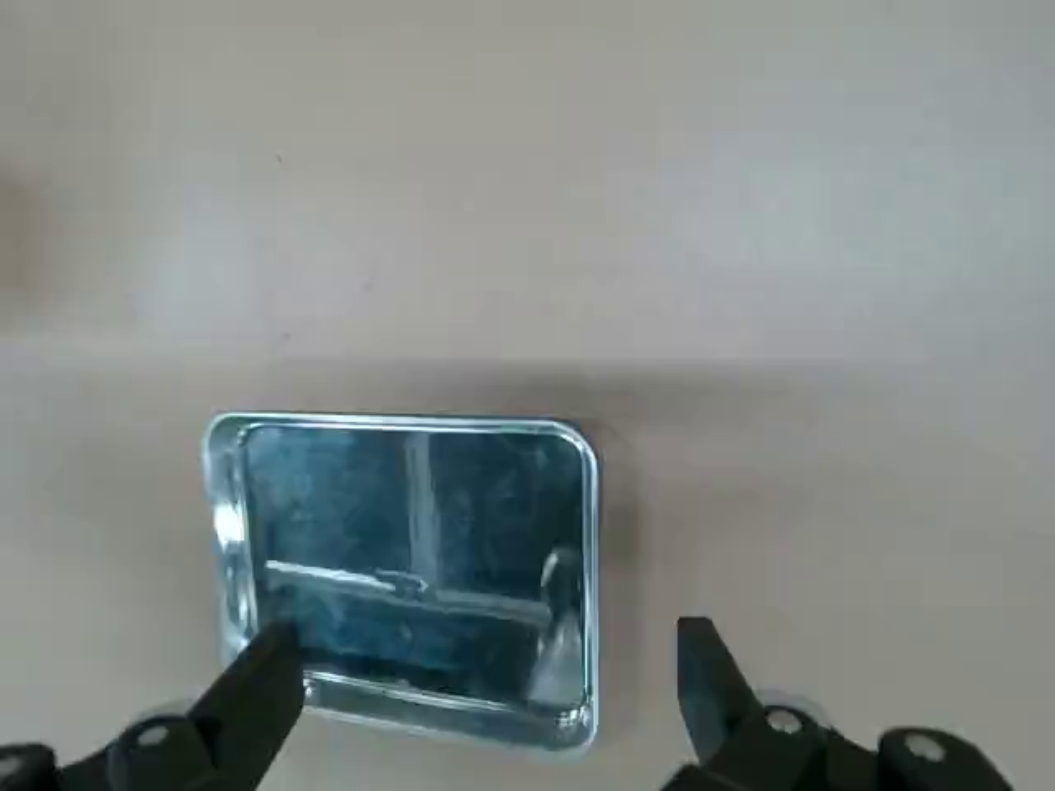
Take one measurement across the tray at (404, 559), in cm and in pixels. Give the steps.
Actual size ≈ 20.5 cm
Edges: (398, 723), (405, 415)
Size in the image = √((405 - 398)² + (723 - 415)²) = 308 px
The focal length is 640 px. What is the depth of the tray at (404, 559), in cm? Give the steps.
Distance = focal length · actual size / size in the image = 640 · 20.5 / 308 = 42.6 cm
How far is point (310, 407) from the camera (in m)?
0.43
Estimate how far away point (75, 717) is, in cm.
53.5
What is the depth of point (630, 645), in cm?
38.7
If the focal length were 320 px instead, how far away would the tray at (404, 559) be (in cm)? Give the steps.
Distance = focal length · actual size / size in the image = 320 · 20.5 / 308 = 21.3 cm
